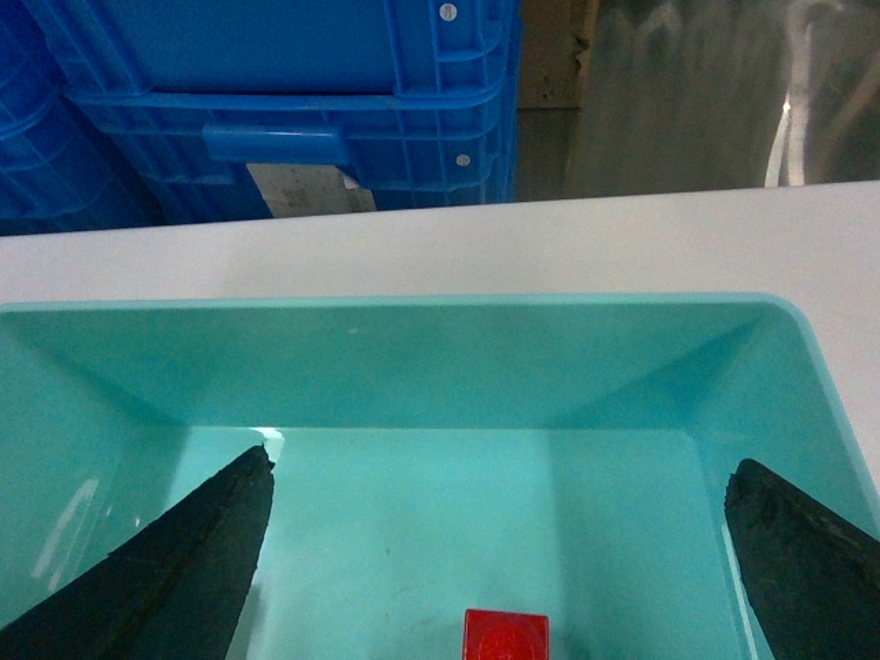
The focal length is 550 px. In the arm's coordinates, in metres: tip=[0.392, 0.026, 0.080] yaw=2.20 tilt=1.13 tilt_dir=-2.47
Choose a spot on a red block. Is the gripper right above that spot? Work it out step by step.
Red block: pixel (506, 635)
Where the gripper would land: (504, 612)
Gap right in the picture ~ 0.001 m
Gap up in the picture ~ -0.014 m
Picture right, in the arm's axes = (cos(yaw), sin(yaw)) = (cos(2.20), sin(2.20)) = (-0.589, 0.808)
Picture up, in the arm's axes = (-sin(yaw), cos(yaw)) = (-0.808, -0.589)
Move = gap right * picture right + gap up * picture up = 0.001 * (-0.589, 0.808) + (-0.014) * (-0.808, -0.589) = (0.011, 0.009) m
New position = tip + move = (0.392, 0.026) + (0.011, 0.009) = (0.403, 0.035) m
Distance to move = sqrt(0.011**2 + 0.009**2) = 0.014 m
Lined up (within 0.02 m)? 0.014 < 0.02, so yes
